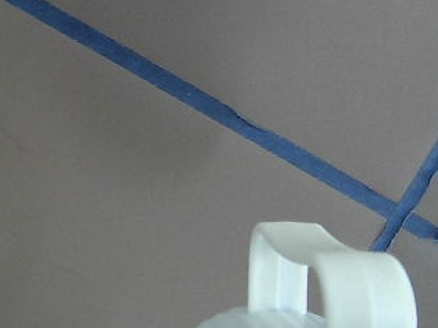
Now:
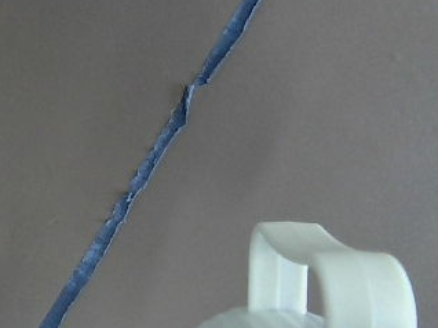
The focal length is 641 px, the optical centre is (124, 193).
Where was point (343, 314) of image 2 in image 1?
moved
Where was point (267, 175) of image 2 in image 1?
out of view
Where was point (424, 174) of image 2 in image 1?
out of view
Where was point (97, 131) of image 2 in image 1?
out of view
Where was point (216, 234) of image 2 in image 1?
out of view
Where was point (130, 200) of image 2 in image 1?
out of view
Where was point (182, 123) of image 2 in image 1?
out of view
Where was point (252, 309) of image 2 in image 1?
moved
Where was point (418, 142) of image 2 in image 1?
out of view
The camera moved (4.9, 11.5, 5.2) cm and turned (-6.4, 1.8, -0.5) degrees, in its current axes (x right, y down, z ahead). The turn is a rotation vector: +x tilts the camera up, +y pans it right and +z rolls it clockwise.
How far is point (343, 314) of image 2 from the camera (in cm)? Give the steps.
In image 1: it moved, so can't triangulate
Estimated depth ≈ 14.2 cm
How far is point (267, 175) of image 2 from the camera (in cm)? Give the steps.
In image 1: out of view, so can't triangulate
Estimated depth ≈ 34.2 cm
